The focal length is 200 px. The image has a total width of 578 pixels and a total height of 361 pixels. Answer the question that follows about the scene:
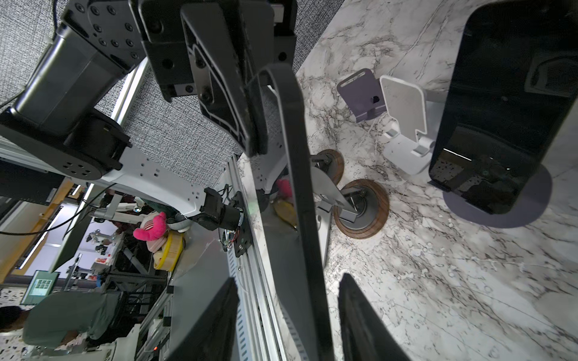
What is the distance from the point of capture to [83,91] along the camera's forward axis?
23.1 centimetres

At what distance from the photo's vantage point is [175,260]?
85.9 centimetres

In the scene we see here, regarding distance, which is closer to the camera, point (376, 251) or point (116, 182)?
point (376, 251)

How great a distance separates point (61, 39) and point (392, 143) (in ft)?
1.356

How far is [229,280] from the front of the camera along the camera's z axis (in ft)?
0.284

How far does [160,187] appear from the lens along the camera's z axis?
0.411 meters

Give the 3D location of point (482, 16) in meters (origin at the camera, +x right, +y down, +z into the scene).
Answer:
(0.147, -0.106, 0.146)

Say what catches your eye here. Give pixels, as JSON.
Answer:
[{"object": "round dark purple stand", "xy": [506, 215]}]

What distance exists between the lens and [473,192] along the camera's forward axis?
18.5cm

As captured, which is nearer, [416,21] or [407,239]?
[407,239]

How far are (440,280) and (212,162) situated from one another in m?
0.777

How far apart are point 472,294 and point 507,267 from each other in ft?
0.133

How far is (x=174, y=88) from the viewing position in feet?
0.500

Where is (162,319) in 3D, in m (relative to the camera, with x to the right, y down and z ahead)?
(-0.429, 0.501, 0.735)

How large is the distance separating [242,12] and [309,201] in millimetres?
105

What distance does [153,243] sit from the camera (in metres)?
0.841

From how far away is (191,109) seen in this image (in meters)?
0.708

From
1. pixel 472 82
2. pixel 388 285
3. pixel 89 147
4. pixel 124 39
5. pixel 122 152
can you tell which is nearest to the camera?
pixel 472 82
